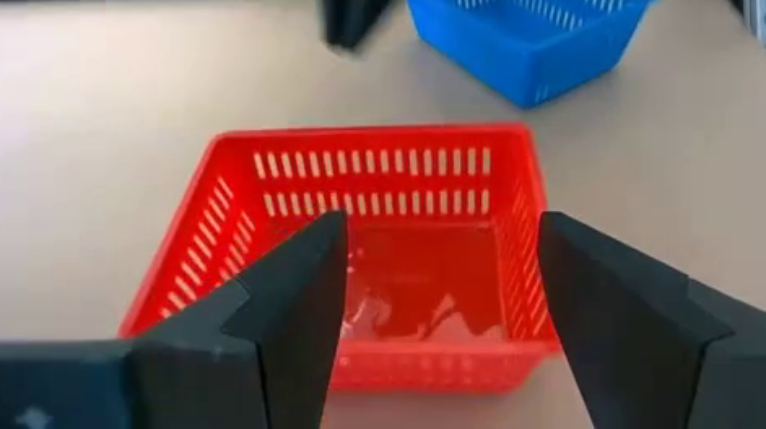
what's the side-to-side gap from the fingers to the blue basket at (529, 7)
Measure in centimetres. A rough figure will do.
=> 10 centimetres to the right, more or less.
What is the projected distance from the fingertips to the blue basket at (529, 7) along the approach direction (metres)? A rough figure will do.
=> Estimated 0.34 metres.
